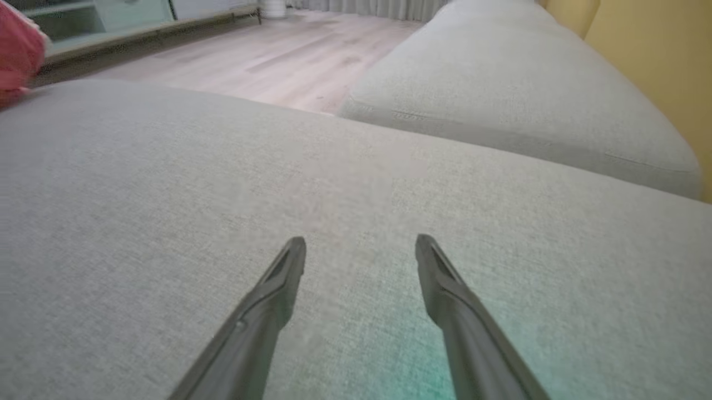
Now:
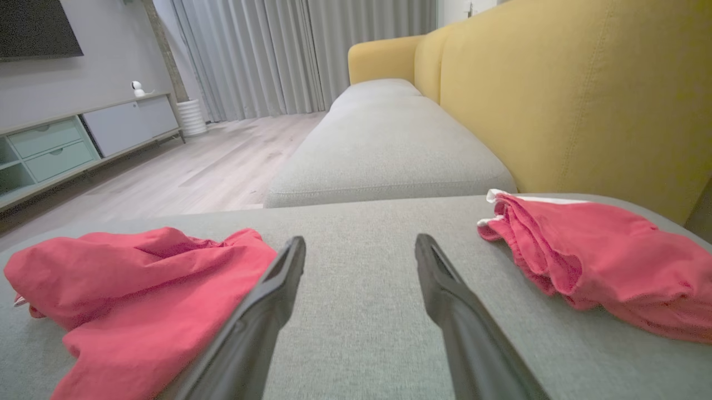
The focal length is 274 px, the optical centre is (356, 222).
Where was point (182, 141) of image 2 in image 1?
[258, 21]
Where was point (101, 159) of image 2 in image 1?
[174, 21]
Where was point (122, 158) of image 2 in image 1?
[195, 27]
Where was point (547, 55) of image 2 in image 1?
out of view
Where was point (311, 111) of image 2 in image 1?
[405, 18]
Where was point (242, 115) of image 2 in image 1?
[327, 6]
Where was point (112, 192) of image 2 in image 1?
[179, 60]
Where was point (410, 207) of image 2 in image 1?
[588, 184]
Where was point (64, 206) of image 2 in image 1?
[132, 64]
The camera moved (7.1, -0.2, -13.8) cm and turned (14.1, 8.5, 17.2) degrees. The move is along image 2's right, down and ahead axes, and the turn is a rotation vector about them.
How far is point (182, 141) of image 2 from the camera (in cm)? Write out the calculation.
Match in image 1: (258, 21)
Lens distortion: small
Without the rotation = (258, 21) rotated by (-14.1, -8.5, -17.2) degrees = (181, 139)
Shift in y = 139 - 141 = -2 px, too small to triangulate
Depth by eye ≈ 277.8 cm
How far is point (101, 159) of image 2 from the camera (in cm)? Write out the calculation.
Match in image 1: (174, 21)
Lens distortion: too large to triangulate
Depth by eye ≈ 190.4 cm
